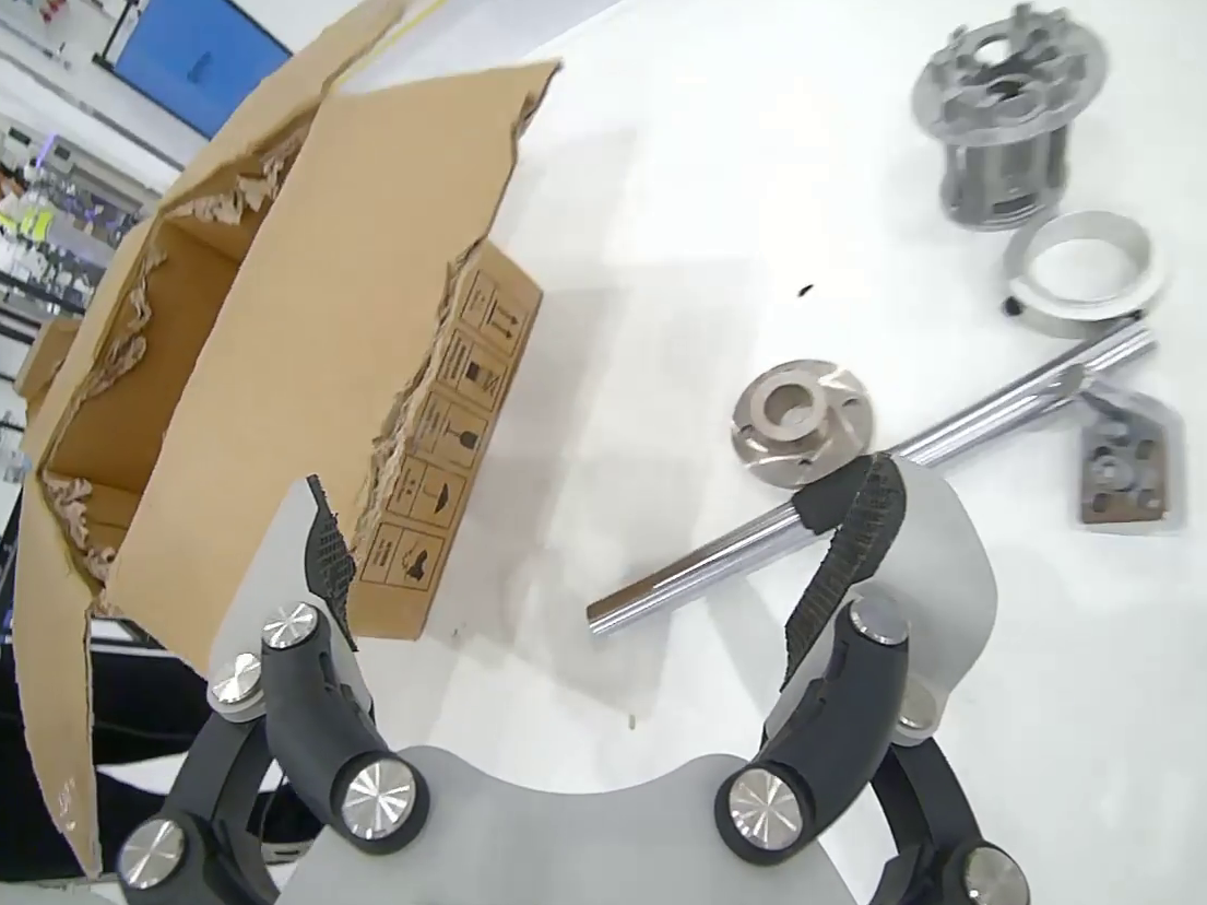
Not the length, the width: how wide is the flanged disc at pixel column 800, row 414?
I'd put it at 5.8 cm.

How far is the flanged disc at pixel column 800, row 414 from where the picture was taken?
21.3 cm, roughly.

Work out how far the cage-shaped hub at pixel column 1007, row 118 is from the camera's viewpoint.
Its depth is about 15.8 cm.

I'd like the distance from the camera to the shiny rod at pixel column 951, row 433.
I'd estimate 18.2 cm.

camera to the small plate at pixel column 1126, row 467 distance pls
About 15.2 cm.

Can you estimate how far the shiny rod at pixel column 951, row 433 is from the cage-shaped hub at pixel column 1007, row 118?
Close to 10.6 cm.

